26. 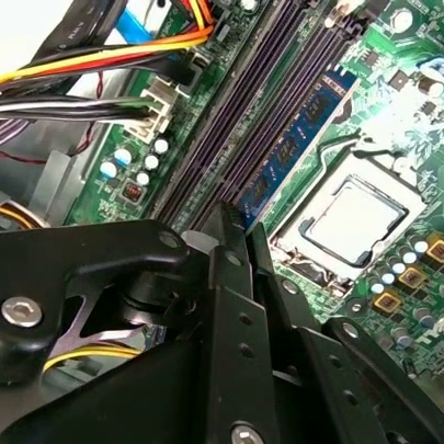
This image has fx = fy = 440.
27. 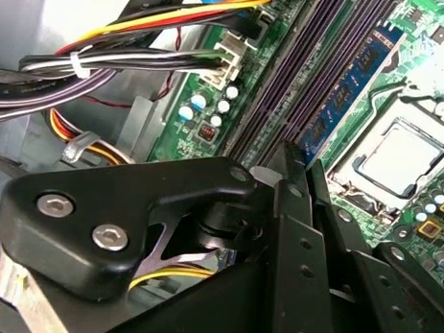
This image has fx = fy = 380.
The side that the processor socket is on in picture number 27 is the right.
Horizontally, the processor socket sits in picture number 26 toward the right.
